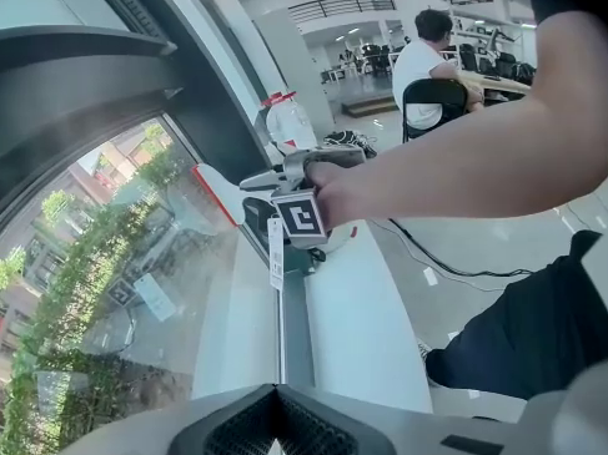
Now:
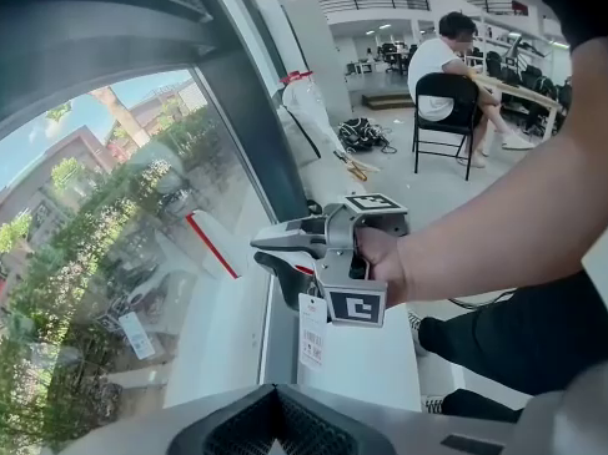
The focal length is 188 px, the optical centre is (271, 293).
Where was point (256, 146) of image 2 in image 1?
hidden
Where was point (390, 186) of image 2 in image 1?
hidden
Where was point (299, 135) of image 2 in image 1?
hidden
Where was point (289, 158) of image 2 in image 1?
hidden
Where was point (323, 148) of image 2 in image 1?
hidden
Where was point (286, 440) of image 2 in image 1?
on the gripper
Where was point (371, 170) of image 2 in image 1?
hidden
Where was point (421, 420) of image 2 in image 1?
on the gripper
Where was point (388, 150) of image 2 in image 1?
[377, 161]
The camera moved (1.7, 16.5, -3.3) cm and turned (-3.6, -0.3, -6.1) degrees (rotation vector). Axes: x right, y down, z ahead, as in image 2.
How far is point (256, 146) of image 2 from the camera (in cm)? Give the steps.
Match in image 1: hidden, so can't triangulate
Depth ≈ 46.2 cm
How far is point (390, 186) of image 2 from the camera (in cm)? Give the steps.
Match in image 1: hidden, so can't triangulate
Depth ≈ 122.0 cm
